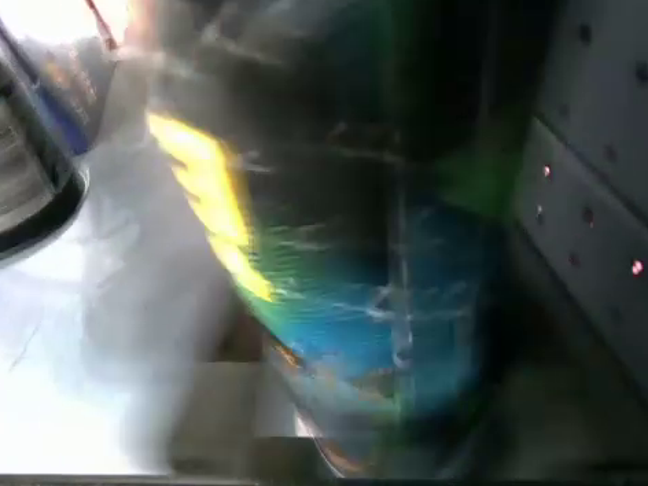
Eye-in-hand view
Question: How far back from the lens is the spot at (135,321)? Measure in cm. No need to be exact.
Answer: approx. 23 cm

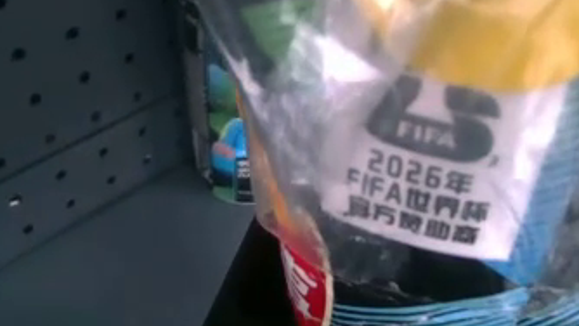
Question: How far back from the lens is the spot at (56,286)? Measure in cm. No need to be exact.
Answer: approx. 31 cm

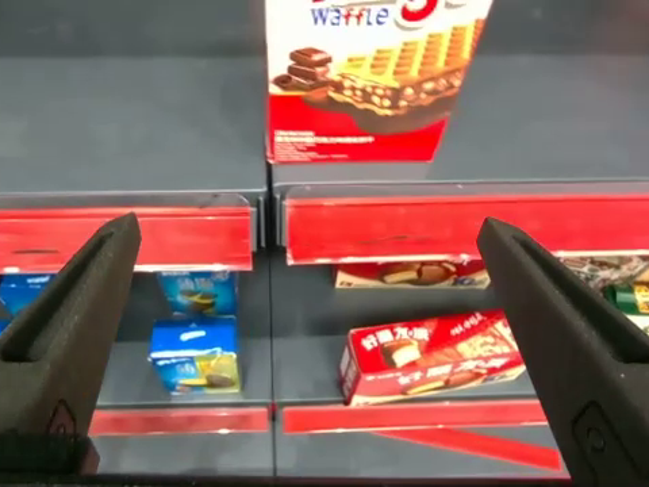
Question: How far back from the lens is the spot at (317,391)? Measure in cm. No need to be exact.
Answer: approx. 56 cm

